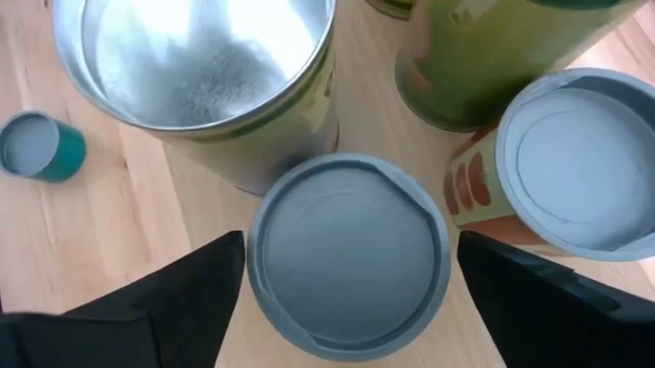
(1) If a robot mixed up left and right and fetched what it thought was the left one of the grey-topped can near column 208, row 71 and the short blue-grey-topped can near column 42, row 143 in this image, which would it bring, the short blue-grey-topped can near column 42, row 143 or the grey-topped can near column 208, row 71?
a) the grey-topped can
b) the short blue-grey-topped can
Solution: a
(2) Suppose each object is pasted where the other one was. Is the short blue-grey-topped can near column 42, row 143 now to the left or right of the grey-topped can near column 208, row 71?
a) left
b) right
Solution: b
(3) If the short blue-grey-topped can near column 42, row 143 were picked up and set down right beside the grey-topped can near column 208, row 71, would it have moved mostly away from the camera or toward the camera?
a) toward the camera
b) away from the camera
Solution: a
